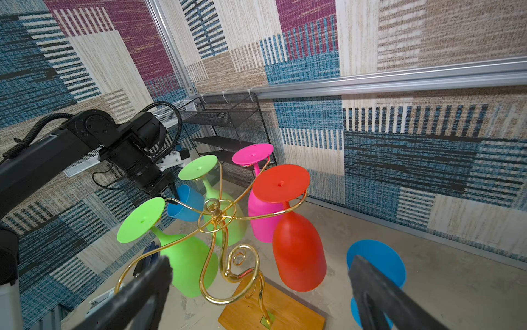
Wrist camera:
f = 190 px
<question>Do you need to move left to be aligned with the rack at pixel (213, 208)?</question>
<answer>Yes</answer>
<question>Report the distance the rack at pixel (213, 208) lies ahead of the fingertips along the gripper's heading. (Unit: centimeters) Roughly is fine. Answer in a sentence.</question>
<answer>Along the tool axis, the rack at pixel (213, 208) sits beyond the tool tip by 14 centimetres.</answer>
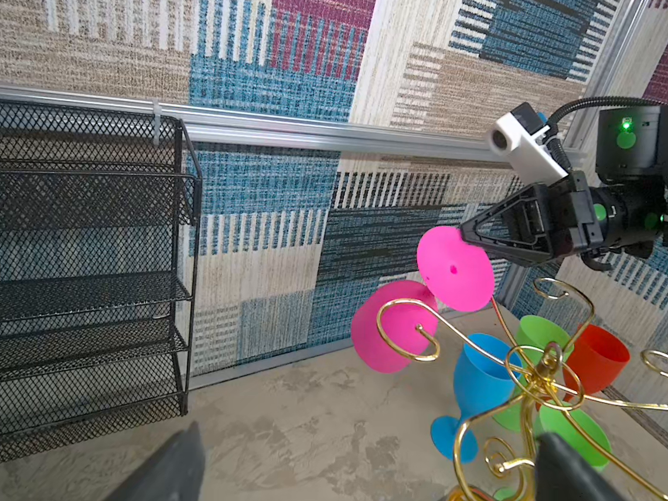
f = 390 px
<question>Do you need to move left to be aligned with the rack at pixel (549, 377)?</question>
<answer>No</answer>
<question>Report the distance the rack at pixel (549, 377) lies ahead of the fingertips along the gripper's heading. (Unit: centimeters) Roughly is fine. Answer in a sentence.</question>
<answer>Along the tool axis, the rack at pixel (549, 377) sits beyond the tool tip by 15 centimetres.</answer>
